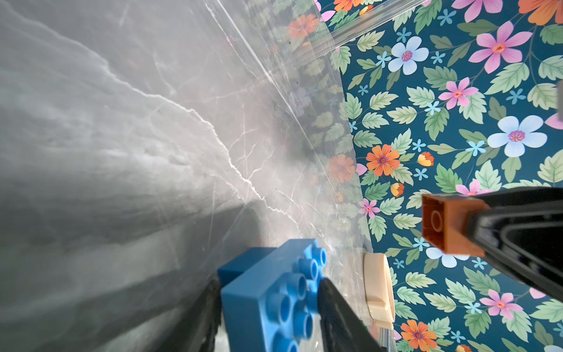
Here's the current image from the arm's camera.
Does the left side of the frame lie nearer to the orange brick seen at x=448, y=225 than the right side does? Return JSON.
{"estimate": "no"}
Which direction, left or right in the image, do you nudge the longer light-blue lego brick seen at x=267, y=298 to move it farther from the orange brick seen at x=448, y=225? Return JSON.
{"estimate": "left"}
Using top-left origin pixel coordinates, which of the longer light-blue lego brick seen at x=267, y=298 or the orange brick seen at x=448, y=225 has the minimum vertical coordinate? Return JSON.
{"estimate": "the orange brick"}
